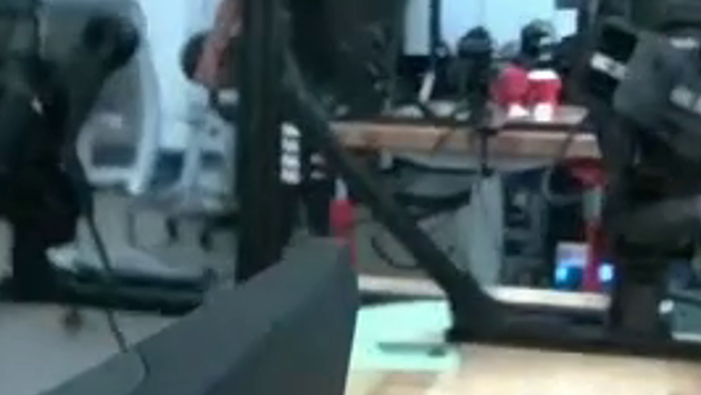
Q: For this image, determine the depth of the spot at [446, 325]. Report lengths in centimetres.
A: Around 73.3 centimeters.
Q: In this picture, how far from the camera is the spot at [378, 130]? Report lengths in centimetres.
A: Maybe 226.1 centimeters.
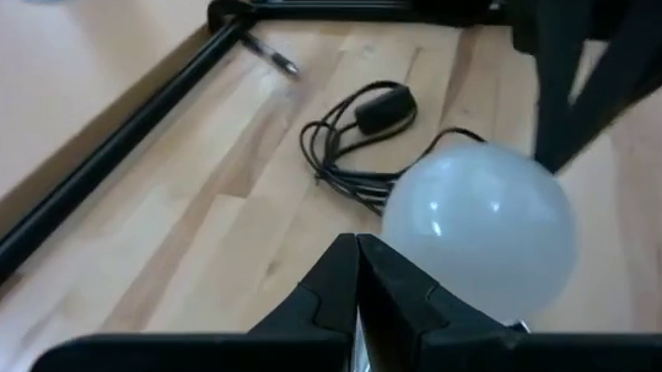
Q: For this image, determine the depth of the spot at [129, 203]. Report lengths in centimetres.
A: Around 33.8 centimeters.
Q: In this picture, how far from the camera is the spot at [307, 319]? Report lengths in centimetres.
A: Maybe 6.1 centimeters.
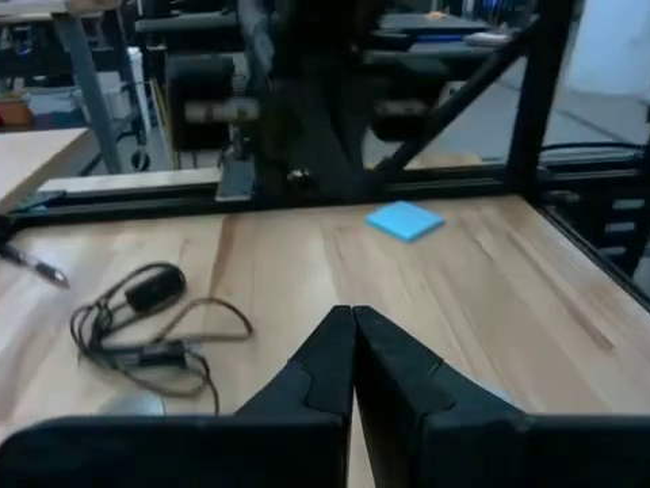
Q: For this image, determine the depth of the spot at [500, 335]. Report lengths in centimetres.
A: Around 40.4 centimeters.
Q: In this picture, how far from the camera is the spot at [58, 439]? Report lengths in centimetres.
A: Maybe 3.3 centimeters.
